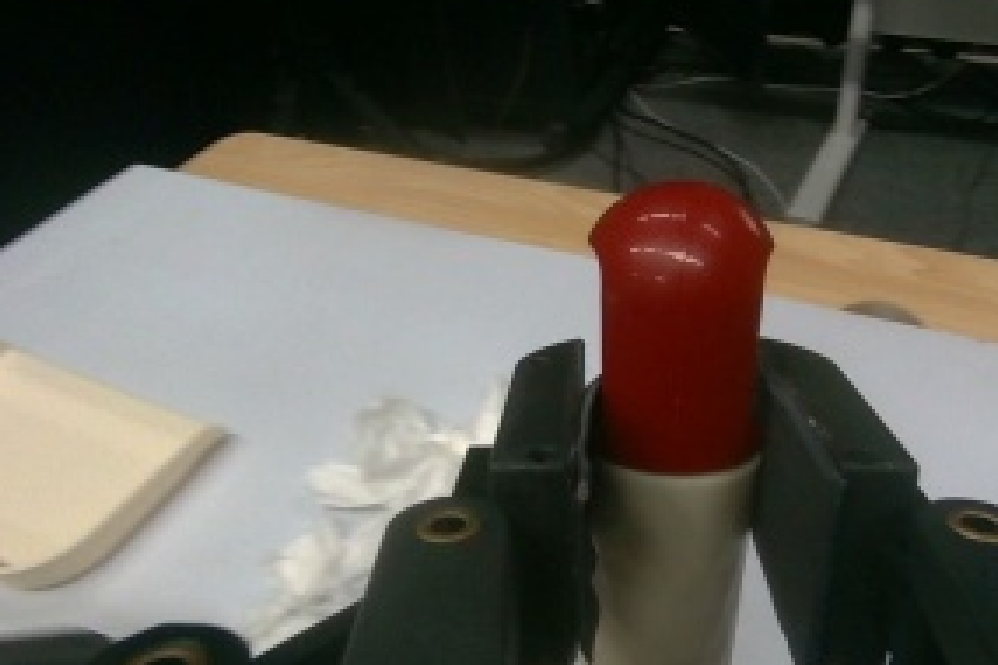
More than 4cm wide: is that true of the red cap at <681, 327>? No.
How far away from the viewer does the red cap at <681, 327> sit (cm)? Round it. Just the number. 8
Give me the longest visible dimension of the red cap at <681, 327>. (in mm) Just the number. 33
